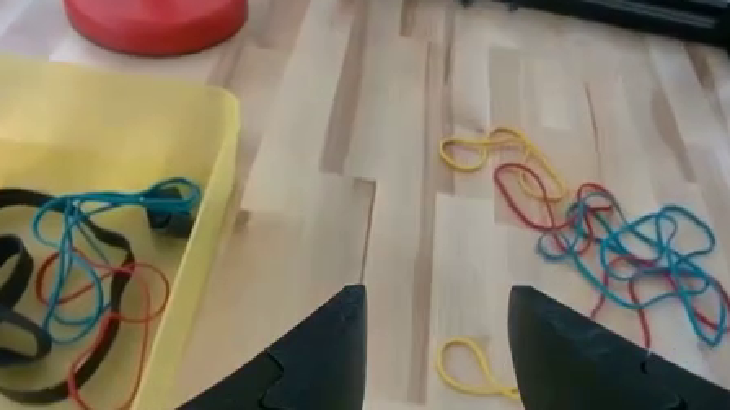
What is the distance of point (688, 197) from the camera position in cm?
41.2

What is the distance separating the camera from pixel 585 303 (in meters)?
0.339

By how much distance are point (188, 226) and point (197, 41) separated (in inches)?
7.33

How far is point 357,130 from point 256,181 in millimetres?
91

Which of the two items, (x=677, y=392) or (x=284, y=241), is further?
(x=284, y=241)

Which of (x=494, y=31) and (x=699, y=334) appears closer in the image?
(x=699, y=334)

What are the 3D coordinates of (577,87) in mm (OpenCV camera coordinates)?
(198, -110, 482)

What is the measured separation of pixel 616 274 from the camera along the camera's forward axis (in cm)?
35.5

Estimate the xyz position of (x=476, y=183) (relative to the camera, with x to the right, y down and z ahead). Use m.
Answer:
(0.084, -0.016, 0.392)

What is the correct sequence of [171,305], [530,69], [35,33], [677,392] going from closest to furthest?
[677,392] → [171,305] → [35,33] → [530,69]

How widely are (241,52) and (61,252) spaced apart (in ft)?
0.740

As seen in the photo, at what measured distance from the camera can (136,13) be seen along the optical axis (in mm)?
424

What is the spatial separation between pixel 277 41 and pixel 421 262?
0.245 metres

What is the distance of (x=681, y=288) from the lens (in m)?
0.352

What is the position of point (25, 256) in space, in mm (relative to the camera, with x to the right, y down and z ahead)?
(-186, 28, 297)

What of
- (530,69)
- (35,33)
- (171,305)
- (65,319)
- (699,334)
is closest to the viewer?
(171,305)

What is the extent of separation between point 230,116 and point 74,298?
13.4 centimetres

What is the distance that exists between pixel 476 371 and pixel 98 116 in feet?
0.943

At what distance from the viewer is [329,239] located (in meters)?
0.345

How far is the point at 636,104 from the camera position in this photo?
18.82 inches

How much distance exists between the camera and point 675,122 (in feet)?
1.537

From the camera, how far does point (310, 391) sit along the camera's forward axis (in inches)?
2.49

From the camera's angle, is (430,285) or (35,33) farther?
(35,33)
